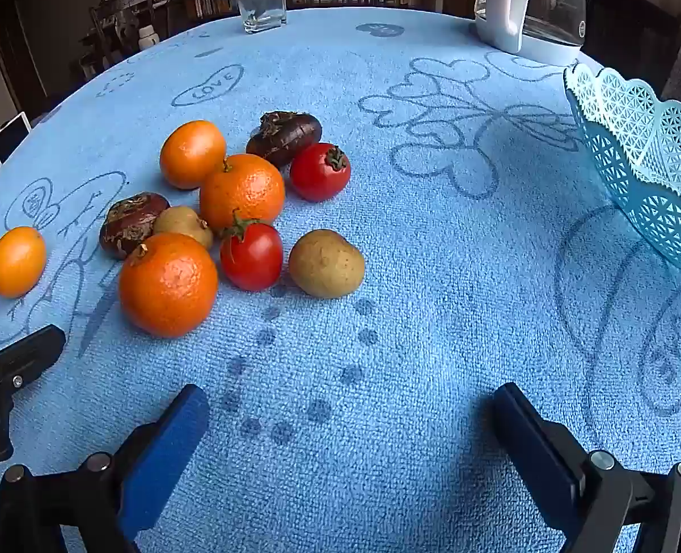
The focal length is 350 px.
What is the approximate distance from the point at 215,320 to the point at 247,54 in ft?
1.09

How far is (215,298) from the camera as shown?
12.4 cm

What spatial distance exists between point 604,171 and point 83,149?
15.33 inches

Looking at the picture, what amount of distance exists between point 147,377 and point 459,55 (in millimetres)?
376

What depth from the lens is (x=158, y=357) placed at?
0.387 feet

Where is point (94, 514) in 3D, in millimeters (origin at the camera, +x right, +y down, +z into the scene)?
(-48, 45, 43)

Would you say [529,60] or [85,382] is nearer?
[85,382]

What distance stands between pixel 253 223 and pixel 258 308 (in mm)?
33

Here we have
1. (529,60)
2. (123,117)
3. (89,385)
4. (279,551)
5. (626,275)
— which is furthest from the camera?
(529,60)

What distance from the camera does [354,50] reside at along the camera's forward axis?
304 mm

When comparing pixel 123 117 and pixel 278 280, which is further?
pixel 123 117

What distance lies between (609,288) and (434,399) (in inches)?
4.10

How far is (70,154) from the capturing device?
23.6 centimetres

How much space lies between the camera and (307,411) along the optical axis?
105 mm

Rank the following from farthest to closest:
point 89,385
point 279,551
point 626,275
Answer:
point 626,275, point 89,385, point 279,551

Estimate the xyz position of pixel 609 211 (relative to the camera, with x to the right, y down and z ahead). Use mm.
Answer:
(159, -40, 159)

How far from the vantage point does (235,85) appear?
26.9 centimetres

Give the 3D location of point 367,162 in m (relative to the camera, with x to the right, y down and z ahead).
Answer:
(0.015, -0.063, 0.185)

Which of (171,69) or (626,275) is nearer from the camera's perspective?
(626,275)

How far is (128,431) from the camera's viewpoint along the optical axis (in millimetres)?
101

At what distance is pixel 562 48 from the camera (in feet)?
0.96

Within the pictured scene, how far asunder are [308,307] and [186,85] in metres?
0.29

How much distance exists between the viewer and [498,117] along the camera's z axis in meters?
0.21
